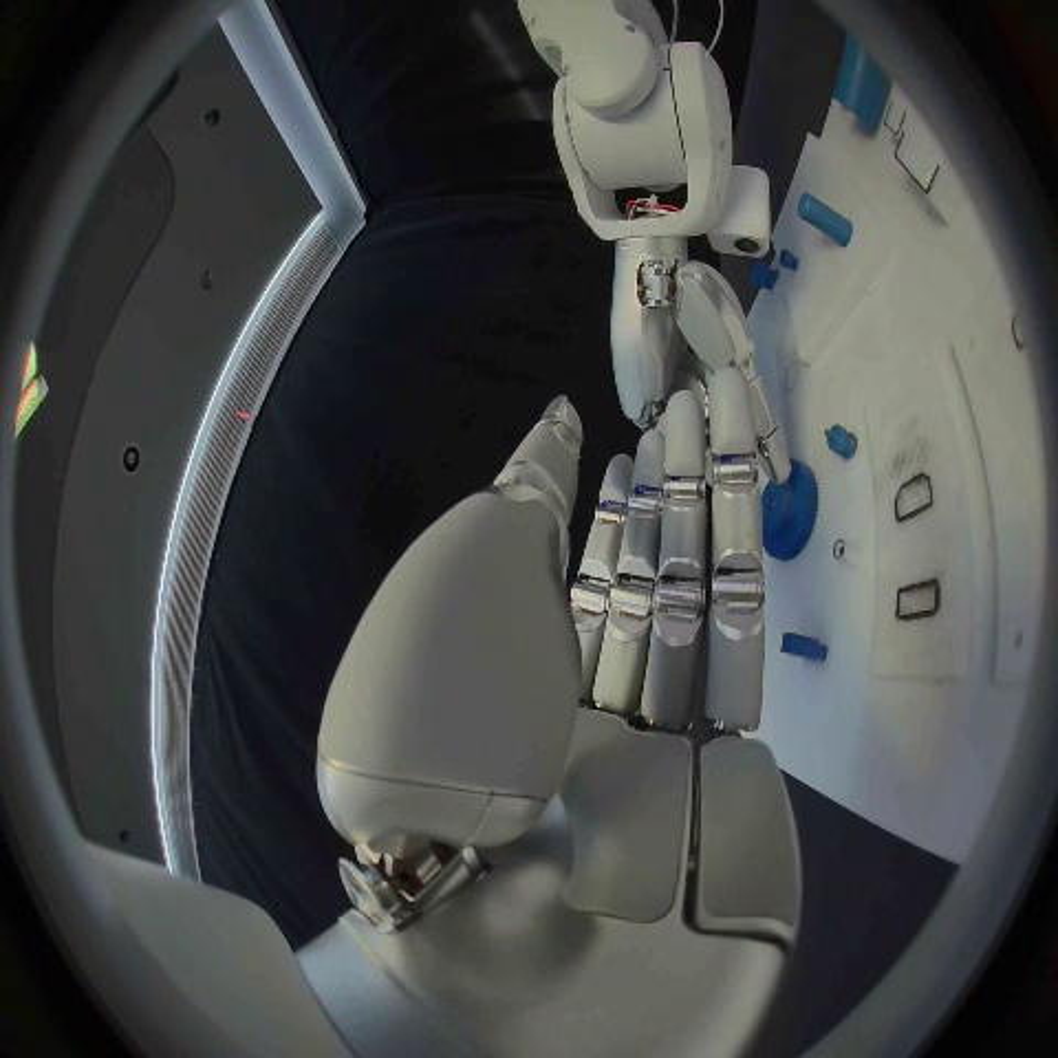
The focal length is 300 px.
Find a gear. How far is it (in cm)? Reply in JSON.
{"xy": [787, 505], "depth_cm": 16.9}
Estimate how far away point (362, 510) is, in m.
0.697
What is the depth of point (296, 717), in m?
0.620
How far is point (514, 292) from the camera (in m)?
0.744
